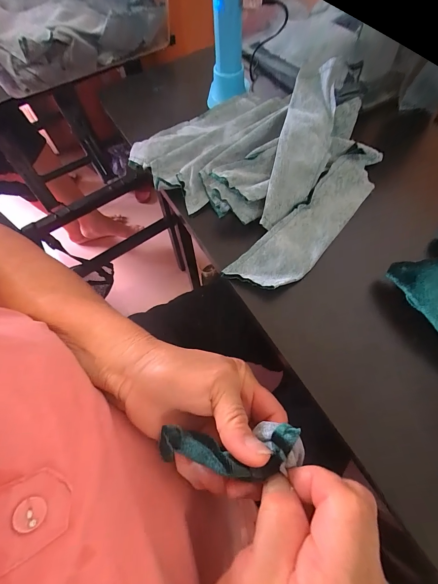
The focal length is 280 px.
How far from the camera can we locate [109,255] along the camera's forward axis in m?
0.83

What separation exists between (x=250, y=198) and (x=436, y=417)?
243 mm

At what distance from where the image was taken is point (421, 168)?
37.4 centimetres

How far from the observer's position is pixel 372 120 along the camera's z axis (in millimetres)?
357

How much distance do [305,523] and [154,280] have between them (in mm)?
1105

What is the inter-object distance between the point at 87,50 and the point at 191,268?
2.198 ft

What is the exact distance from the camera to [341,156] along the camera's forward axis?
0.945 ft

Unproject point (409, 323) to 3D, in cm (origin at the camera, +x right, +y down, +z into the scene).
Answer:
(16.1, 2.7, 23.6)

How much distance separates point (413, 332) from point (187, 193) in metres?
0.24

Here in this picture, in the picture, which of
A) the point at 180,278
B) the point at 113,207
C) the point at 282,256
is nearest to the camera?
the point at 282,256

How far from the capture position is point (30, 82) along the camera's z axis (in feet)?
1.25

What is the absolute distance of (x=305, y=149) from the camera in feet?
0.88

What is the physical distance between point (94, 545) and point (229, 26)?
51.8 centimetres

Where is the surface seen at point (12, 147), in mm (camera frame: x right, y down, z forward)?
(-386, -270, 522)

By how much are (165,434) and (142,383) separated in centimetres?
3.7

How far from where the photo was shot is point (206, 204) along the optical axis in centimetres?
29.6

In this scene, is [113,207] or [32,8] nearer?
[32,8]

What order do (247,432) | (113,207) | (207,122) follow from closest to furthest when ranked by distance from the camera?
(247,432)
(207,122)
(113,207)

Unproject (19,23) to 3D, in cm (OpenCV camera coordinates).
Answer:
(-26.7, -36.0, 37.5)

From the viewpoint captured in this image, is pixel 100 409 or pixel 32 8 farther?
pixel 32 8

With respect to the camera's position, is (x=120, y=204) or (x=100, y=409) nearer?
(x=100, y=409)

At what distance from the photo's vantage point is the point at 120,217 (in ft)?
4.20

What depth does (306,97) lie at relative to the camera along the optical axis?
0.29 m
